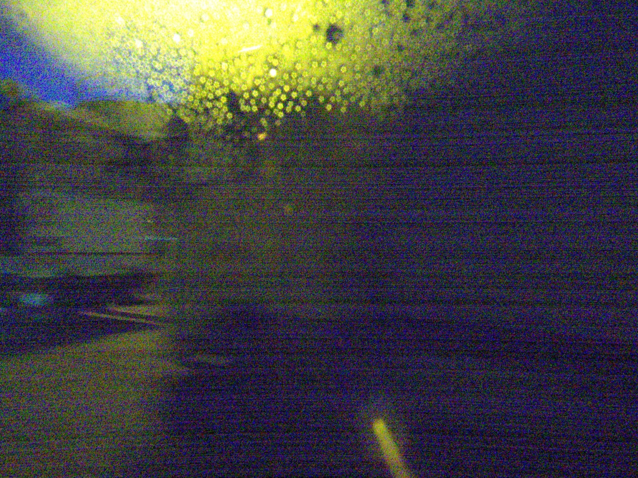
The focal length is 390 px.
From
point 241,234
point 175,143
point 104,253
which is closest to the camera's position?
point 241,234

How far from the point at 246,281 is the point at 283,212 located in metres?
0.80

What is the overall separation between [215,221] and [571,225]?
3.09m

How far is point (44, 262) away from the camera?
6157 mm

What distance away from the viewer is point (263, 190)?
375 centimetres

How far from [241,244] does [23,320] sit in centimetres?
713

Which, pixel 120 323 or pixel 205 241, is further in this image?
pixel 120 323

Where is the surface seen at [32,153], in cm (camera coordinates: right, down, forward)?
(-453, -130, 609)

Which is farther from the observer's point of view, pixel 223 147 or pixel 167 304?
pixel 167 304

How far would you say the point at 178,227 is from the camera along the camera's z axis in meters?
4.42

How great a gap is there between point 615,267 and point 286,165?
255 cm

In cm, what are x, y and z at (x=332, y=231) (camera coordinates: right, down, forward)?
(11, -6, 337)

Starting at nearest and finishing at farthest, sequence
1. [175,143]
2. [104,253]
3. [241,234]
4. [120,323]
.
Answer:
1. [241,234]
2. [175,143]
3. [104,253]
4. [120,323]

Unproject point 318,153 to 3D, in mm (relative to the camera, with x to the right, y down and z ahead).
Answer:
(-14, -714, 3437)

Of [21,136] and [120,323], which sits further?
[120,323]

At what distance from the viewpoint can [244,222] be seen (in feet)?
12.7

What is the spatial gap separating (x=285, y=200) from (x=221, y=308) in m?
1.34

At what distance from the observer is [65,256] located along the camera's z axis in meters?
6.46

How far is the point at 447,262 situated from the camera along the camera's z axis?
278 cm

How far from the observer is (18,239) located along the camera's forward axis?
614 centimetres

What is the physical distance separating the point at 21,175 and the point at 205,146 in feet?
14.2

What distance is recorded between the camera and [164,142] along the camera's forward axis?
14.1 feet

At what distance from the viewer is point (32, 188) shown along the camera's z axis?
6065mm
